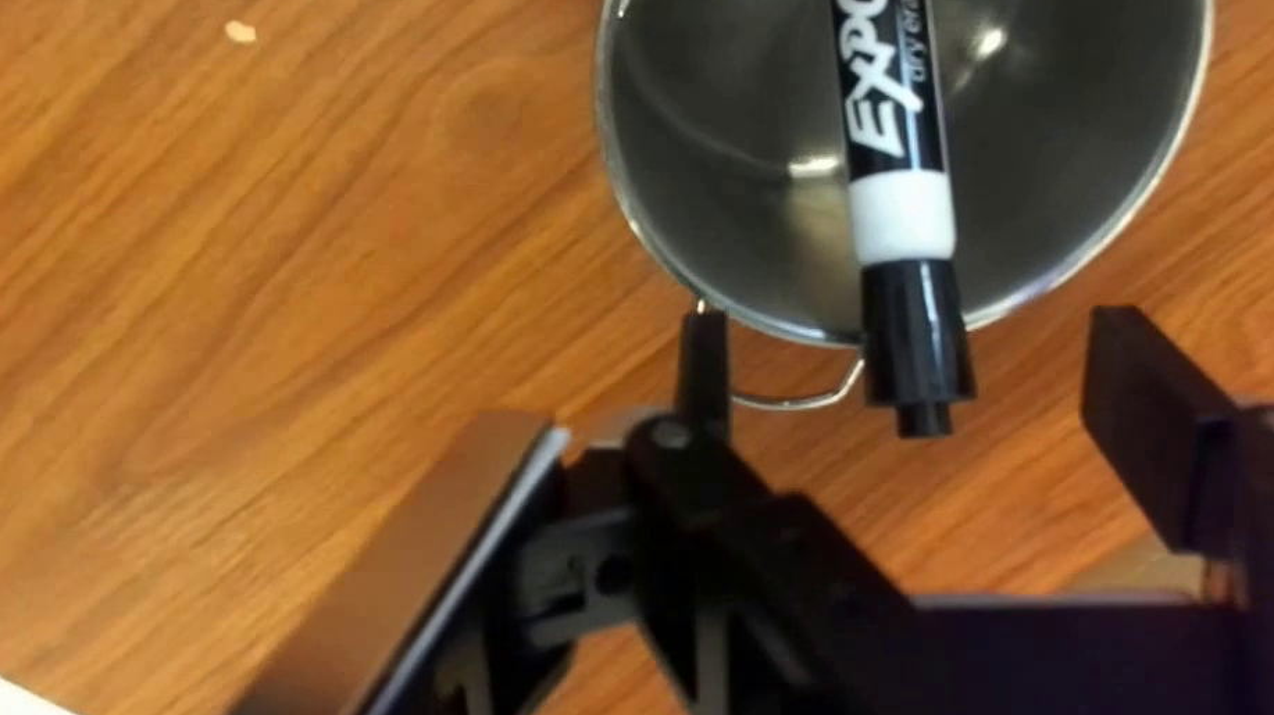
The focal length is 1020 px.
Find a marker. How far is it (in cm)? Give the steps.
Pixel: (895, 154)
Edge pixels: (842, 102), (941, 91)
Size in the image = sqrt((941 - 842)**2 + (102 - 91)**2) = 100 px
Actual size ~ 1.8 cm
Depth = focal length * actual size / size in the image = 1020 * 1.8 / 100 = 18.4 cm
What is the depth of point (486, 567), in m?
0.098
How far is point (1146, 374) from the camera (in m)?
0.144
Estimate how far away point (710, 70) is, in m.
0.225
